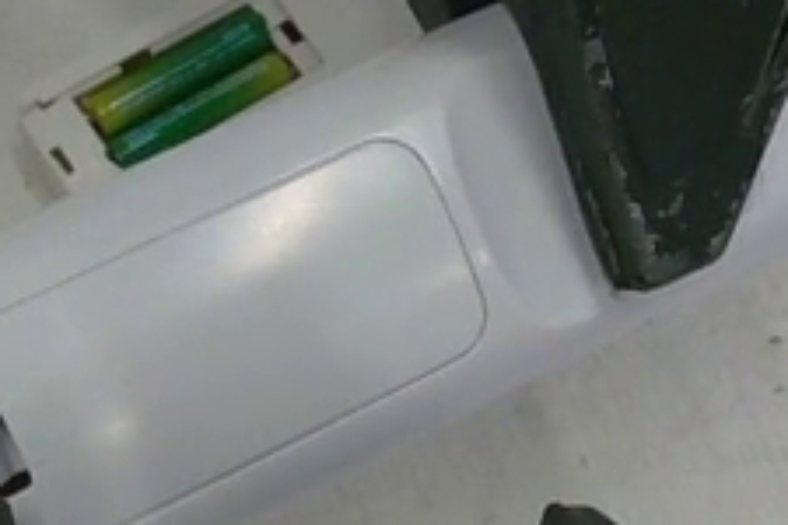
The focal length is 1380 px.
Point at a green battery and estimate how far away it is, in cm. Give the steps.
Pixel: (222, 47)
Opposite edges: (91, 119), (263, 25)
Apparent size = sqrt((263 - 91)^2 + (119 - 25)^2) = 196 px
Physical size ≈ 4.3 cm
Distance from the camera = focal length * physical size / apparent size = 1380 * 4.3 / 196 = 30.3 cm
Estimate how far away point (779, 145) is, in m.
0.174
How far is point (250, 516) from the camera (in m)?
0.162
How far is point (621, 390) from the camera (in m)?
0.302
